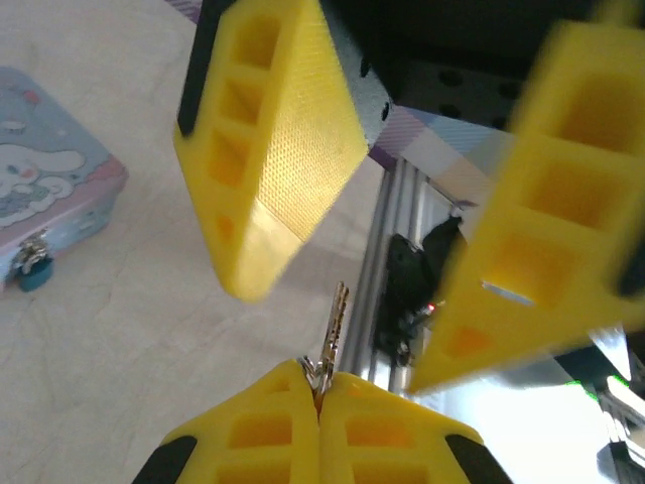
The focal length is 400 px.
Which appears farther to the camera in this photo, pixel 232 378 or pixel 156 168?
pixel 156 168

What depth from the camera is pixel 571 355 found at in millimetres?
670

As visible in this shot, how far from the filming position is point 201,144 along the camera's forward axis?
82 mm

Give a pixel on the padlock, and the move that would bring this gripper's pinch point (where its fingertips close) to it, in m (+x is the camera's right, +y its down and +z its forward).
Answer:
[33, 267], offset (-0.211, -0.017, 0.199)

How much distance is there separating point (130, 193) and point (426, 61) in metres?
0.367

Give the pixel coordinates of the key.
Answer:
(332, 327)

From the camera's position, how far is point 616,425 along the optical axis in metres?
0.709

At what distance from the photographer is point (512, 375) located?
60.8cm

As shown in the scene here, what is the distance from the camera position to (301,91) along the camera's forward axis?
0.080m

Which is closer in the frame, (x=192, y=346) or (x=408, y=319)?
(x=192, y=346)

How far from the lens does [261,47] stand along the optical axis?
8.1 cm

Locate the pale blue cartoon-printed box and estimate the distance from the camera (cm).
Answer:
(55,176), 28.8 cm

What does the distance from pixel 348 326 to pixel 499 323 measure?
0.423 metres

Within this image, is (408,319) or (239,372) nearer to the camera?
(239,372)

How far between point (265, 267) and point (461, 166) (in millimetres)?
740

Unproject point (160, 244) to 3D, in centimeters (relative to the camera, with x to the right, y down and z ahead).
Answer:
(-15.5, 0.1, 39.1)

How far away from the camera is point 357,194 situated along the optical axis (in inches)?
24.52

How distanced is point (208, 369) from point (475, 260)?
0.338 metres

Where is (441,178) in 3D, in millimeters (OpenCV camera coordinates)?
(248, -128, 784)

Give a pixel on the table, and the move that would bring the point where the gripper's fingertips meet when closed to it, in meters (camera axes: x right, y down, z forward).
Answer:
[121,373], offset (-0.158, 0.070, 0.223)

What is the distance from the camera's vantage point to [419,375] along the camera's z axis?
70 mm
